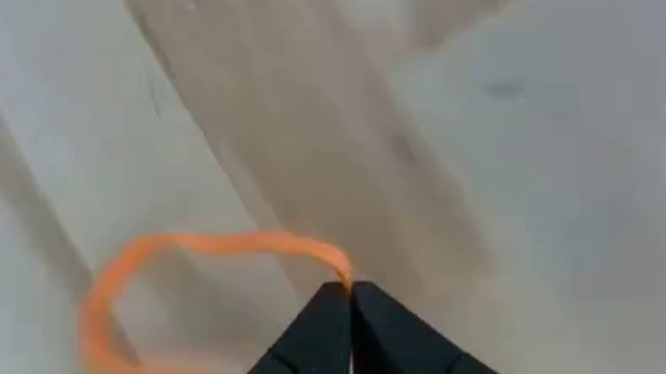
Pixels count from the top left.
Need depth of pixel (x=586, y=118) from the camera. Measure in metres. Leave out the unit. 0.119
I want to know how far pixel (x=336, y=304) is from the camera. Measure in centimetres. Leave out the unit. 9.2
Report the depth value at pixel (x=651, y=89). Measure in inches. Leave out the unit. 4.6
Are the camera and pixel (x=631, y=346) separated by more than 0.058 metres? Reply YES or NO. YES.
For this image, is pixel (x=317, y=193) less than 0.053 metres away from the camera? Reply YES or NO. NO.
